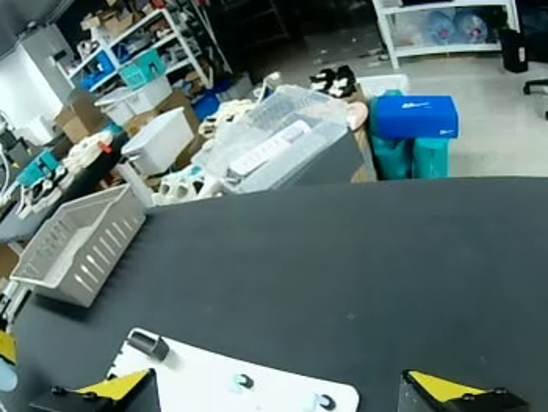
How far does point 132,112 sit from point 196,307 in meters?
2.815

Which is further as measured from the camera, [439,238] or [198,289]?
[198,289]

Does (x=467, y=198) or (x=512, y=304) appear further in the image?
(x=467, y=198)

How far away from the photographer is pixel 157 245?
1.743 ft

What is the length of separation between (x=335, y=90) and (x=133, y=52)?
3.559 metres

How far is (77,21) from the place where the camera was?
3893 millimetres

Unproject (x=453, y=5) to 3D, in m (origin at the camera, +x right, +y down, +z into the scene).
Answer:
(1.422, -1.713, 2.054)

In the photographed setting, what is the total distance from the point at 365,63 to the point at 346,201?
3142 millimetres

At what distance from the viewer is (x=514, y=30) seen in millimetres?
1843

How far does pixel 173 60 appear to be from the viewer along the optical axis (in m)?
3.436

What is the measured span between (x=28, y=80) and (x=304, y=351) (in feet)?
17.989

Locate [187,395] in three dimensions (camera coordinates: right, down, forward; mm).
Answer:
(-88, 184, 279)

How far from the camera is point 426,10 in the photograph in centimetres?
234.6

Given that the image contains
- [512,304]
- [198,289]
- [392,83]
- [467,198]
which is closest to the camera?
[512,304]

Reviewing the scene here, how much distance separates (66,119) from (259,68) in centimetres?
243.1

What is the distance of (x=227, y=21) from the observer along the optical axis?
3603 mm

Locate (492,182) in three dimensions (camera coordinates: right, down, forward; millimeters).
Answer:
(262, -38, 336)

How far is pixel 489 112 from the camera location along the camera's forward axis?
5.687 feet

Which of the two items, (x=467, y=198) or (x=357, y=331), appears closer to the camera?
(x=357, y=331)

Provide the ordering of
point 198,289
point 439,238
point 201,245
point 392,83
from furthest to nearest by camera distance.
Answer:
point 392,83 > point 201,245 > point 198,289 > point 439,238

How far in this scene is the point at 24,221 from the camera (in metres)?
1.281

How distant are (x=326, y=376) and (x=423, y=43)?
315.9cm

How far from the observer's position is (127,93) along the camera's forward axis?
2.709 metres
